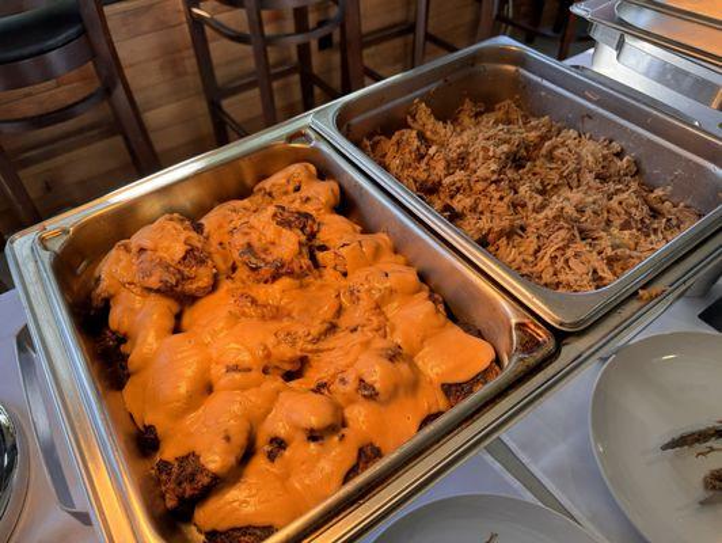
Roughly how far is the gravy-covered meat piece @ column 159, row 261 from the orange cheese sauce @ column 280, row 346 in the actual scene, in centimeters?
Approximately 13 cm.
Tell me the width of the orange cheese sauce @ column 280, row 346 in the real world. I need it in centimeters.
The orange cheese sauce @ column 280, row 346: about 29 cm.
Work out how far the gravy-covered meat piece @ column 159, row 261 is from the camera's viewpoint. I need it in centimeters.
Its depth is about 59 cm.
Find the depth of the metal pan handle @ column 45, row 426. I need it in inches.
About 23 in from the camera.
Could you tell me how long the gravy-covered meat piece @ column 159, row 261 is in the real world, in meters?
around 0.09 m
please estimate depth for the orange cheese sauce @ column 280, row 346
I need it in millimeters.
The orange cheese sauce @ column 280, row 346 sits about 554 mm away.
